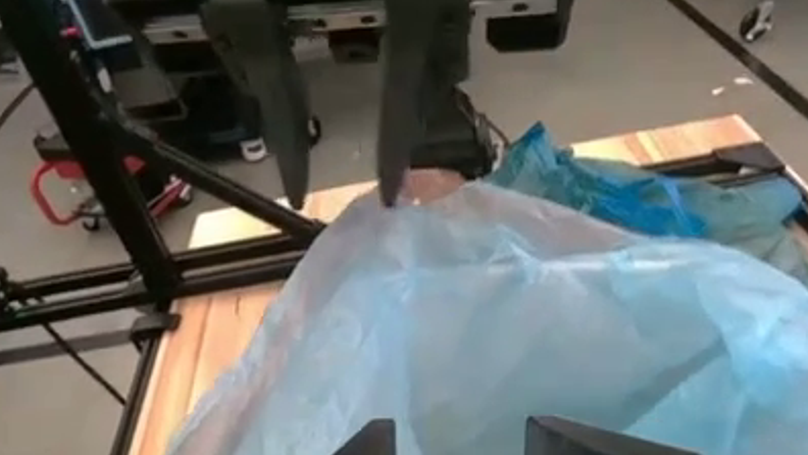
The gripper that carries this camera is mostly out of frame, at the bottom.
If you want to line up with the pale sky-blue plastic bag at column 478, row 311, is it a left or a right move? right
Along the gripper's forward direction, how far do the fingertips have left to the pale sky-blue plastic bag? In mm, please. 179 millimeters
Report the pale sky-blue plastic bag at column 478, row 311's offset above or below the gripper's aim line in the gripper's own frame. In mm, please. down by 39 millimeters
